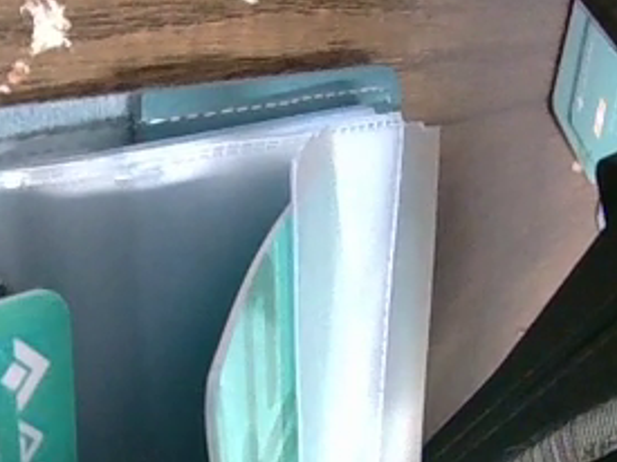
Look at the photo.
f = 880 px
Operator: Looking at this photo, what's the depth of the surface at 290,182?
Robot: 10.8 centimeters.
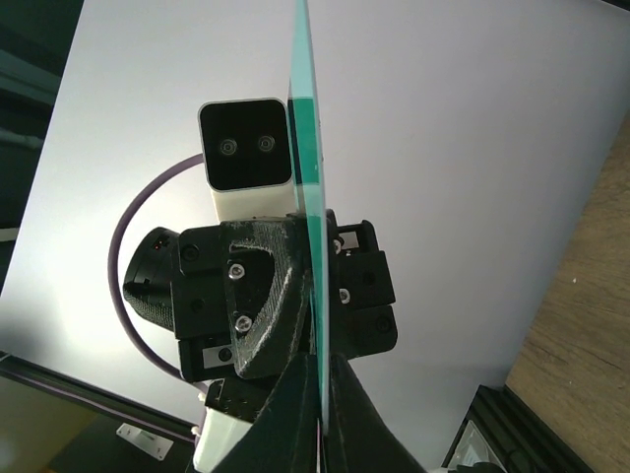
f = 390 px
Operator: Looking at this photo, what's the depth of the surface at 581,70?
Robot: 66.3 centimeters.
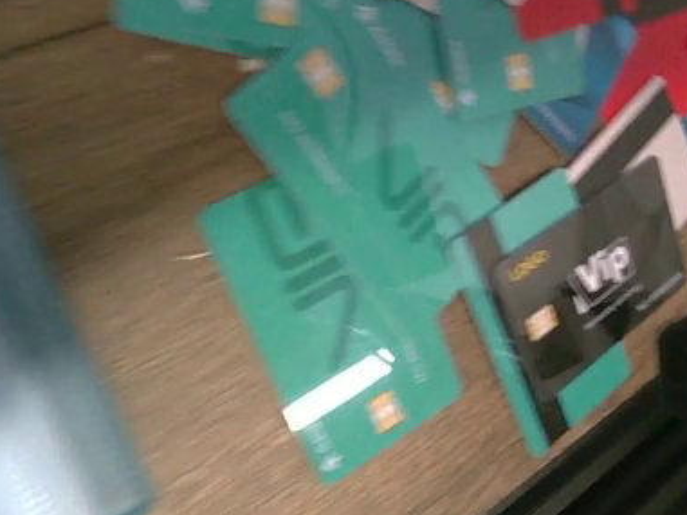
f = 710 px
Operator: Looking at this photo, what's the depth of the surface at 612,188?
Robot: 24.7 centimeters.
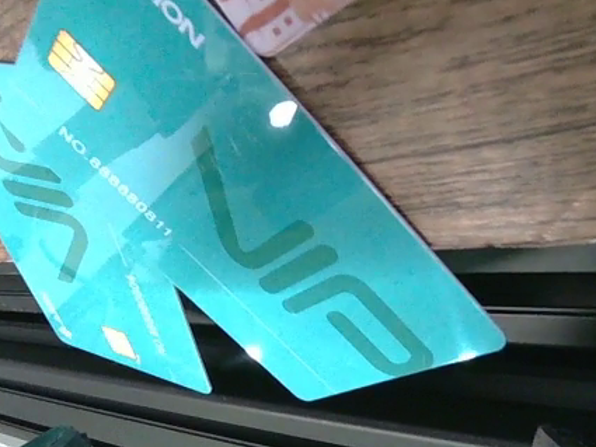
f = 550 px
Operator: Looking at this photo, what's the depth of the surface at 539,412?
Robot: 9.9 centimeters.
